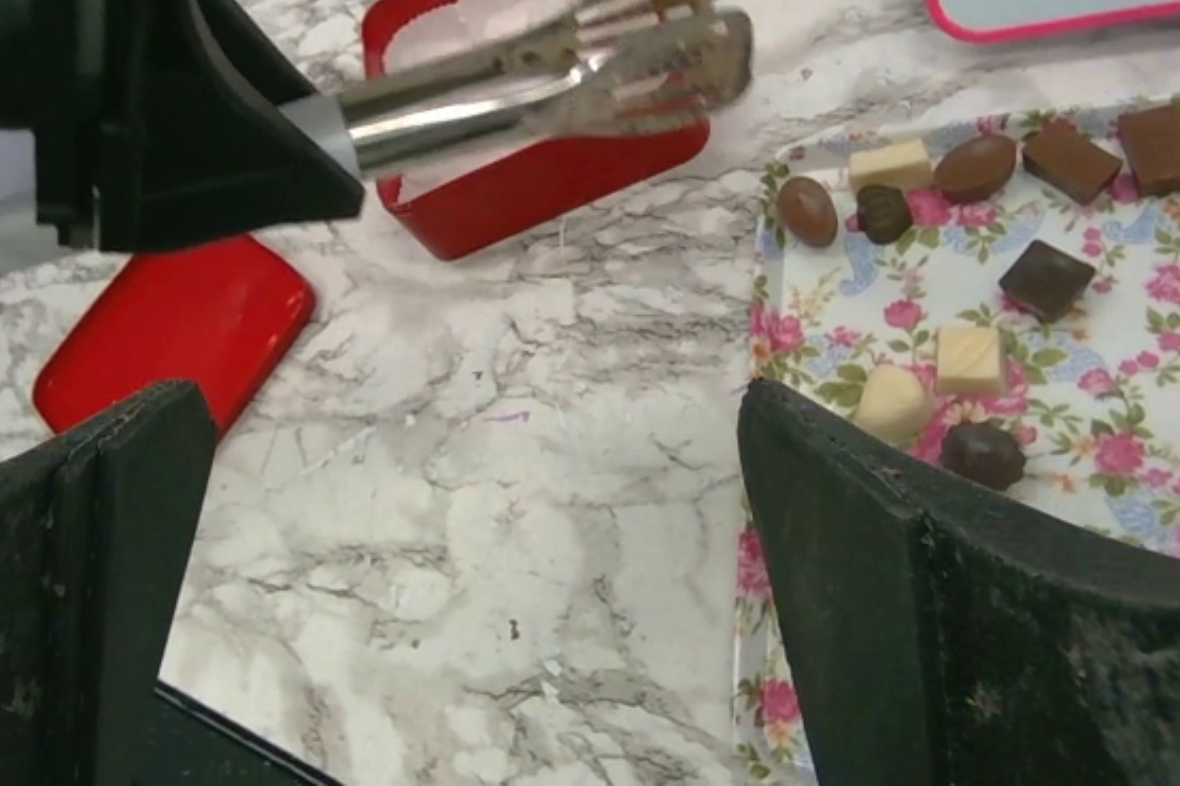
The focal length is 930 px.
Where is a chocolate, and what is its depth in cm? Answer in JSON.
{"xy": [1044, 281], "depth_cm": 37.7}
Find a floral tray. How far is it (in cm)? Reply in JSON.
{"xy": [1144, 472], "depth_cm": 34.5}
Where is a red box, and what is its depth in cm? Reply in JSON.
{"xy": [555, 175], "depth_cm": 50.6}
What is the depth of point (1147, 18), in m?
0.410
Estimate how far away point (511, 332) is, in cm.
51.1
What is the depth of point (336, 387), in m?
0.548
